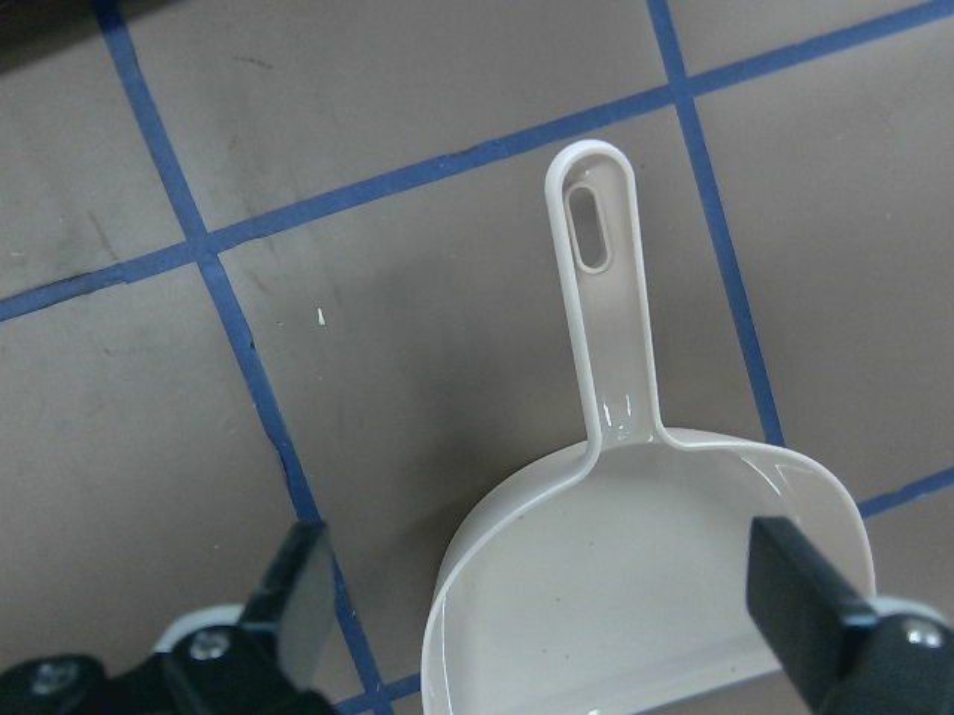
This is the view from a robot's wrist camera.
**Question:** In the wrist cam, what up/down offset separates the end effector's pointing axis from the handle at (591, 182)? Report lengths in mm. No need to be exact.
**Answer:** Up: 81 mm.

**Question:** The handle right of the gripper?
**Answer:** Yes.

**Question:** How far forward of the tool tip is the handle, along the tool axis? Report lengths in mm. No need to be exact.
**Answer:** 131 mm.

